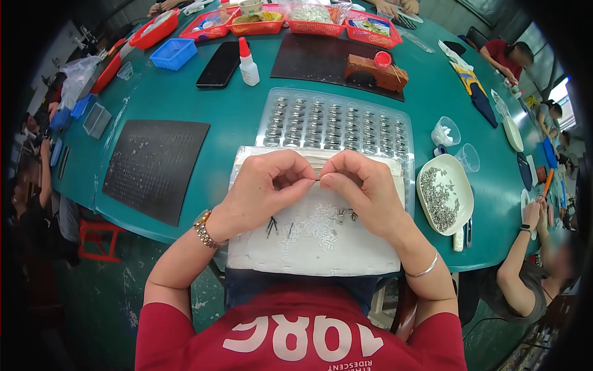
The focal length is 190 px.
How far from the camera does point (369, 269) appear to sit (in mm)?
248

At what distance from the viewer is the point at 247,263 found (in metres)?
0.247

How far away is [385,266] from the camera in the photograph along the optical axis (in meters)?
0.249

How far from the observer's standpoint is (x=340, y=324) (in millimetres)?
219

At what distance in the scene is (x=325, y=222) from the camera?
255 mm

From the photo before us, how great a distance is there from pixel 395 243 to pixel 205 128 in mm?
369

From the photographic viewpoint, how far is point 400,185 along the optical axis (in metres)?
0.270

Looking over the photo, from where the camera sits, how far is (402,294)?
0.336m

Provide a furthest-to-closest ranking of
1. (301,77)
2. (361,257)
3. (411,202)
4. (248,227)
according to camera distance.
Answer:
(301,77) → (411,202) → (361,257) → (248,227)

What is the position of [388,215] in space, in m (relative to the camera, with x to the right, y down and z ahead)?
(0.101, 0.018, 0.199)

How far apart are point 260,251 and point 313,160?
0.149 metres

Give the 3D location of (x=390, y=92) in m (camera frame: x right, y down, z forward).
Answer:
(0.204, -0.242, 0.342)

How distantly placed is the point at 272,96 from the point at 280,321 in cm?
36.3

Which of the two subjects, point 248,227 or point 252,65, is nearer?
point 248,227

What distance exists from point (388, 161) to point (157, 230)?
1.377ft

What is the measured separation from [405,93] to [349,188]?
1.083ft

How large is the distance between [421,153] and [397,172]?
0.130m

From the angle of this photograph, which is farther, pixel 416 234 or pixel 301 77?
pixel 301 77

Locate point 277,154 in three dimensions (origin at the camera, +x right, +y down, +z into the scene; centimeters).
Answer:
(-2.5, -5.0, 20.4)

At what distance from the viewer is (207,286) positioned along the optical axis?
3.156 ft

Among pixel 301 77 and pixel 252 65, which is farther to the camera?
pixel 301 77

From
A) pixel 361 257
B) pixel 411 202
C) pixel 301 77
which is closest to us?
pixel 361 257

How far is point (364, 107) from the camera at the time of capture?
0.300 meters
